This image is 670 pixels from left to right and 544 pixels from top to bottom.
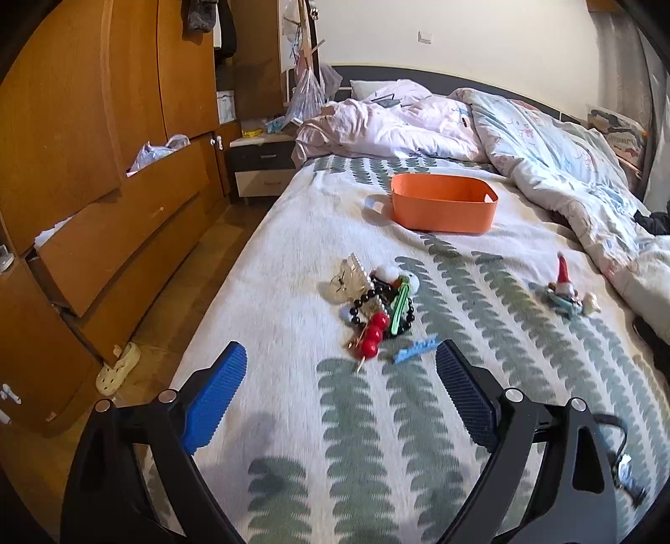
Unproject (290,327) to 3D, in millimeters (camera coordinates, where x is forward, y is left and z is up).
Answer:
(270, 48, -57)

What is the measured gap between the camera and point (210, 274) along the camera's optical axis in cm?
103.5

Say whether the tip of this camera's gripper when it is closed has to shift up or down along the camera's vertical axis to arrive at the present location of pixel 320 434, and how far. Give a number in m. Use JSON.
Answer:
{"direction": "down", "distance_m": 0.096}

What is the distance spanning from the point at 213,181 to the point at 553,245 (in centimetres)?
157.8

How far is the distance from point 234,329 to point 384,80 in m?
1.625

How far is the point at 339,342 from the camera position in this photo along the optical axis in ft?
0.838

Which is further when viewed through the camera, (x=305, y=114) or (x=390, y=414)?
(x=305, y=114)

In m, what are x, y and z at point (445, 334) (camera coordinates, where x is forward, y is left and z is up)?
(0.260, -0.120, -0.067)

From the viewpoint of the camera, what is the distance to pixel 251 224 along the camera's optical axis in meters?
1.367

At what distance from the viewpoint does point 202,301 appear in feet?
2.996

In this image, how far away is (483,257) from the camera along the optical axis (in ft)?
1.130

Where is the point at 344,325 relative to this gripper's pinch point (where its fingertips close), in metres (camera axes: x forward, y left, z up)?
(0.143, -0.009, -0.021)

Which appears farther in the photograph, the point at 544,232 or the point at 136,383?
the point at 136,383

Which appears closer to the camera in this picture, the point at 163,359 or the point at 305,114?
the point at 163,359

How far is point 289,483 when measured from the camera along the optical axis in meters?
0.145

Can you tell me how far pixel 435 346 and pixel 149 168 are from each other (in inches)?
35.63

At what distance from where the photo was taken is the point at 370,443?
17.5 cm

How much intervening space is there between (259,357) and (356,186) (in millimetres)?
468

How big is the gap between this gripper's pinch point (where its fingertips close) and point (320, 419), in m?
0.107

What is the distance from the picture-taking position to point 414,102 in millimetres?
979

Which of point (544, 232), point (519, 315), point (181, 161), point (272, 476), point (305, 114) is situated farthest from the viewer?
point (305, 114)

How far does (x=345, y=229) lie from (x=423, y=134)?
61.5 cm

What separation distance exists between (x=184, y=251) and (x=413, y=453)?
43.40 inches

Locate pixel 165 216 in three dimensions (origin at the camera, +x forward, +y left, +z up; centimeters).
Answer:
(75.6, 60.4, 20.2)

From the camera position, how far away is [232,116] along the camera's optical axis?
1.439 meters

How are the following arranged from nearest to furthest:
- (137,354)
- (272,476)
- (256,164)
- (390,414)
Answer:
(272,476)
(390,414)
(137,354)
(256,164)

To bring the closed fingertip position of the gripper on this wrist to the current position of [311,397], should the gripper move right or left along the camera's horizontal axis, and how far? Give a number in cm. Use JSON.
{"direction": "left", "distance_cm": 2.1}
